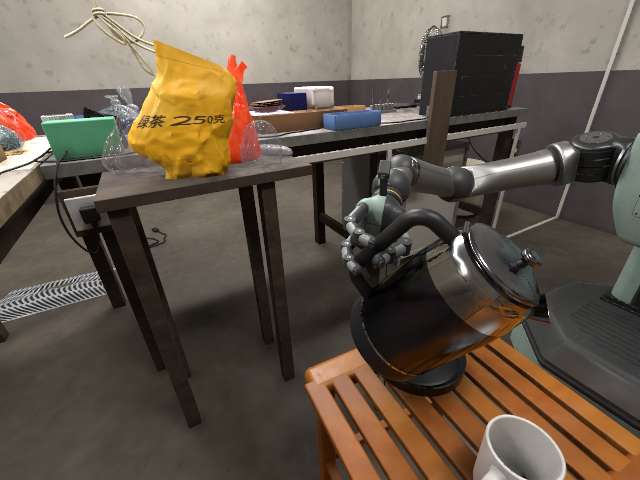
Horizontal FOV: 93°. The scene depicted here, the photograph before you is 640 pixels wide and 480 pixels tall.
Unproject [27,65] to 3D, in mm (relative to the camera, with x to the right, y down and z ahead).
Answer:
(-2260, -1349, 2364)

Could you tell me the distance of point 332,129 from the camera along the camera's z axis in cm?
103.4

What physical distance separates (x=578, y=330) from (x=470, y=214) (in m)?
1.41

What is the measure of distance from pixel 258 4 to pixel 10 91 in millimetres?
2204

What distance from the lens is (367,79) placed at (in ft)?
11.35

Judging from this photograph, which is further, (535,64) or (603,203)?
(535,64)

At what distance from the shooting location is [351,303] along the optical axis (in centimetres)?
139.0

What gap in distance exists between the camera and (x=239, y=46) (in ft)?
9.88

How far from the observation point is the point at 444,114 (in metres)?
1.22

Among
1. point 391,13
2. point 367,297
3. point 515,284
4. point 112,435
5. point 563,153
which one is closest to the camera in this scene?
point 515,284

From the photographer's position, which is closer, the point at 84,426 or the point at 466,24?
the point at 84,426

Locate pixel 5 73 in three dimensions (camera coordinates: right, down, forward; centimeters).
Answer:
(-239.0, -126.5, 232.5)

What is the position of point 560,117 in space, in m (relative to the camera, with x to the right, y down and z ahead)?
(1.554, -0.791, 1.976)

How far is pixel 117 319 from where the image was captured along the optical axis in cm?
134.6

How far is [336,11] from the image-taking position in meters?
3.33

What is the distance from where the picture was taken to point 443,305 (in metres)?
0.35

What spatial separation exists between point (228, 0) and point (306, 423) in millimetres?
3453

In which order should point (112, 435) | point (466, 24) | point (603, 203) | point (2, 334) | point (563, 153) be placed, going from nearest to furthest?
point (563, 153) → point (112, 435) → point (2, 334) → point (603, 203) → point (466, 24)

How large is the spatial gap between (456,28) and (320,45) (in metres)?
1.52

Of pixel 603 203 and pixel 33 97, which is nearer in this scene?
pixel 603 203

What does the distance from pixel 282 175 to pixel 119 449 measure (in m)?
0.89

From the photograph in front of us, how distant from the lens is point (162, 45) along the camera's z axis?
0.59m

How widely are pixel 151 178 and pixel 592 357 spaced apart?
117.1 centimetres
